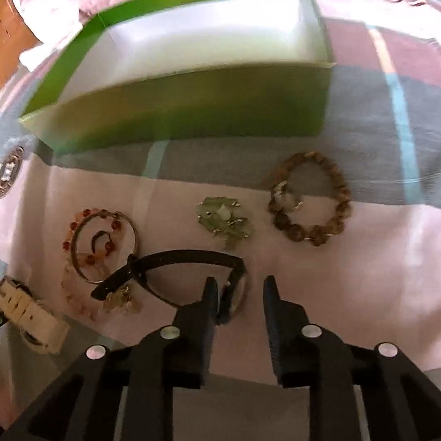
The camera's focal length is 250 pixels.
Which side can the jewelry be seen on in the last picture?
right
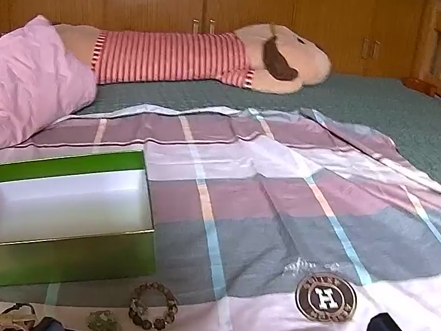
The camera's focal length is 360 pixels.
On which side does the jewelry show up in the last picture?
left
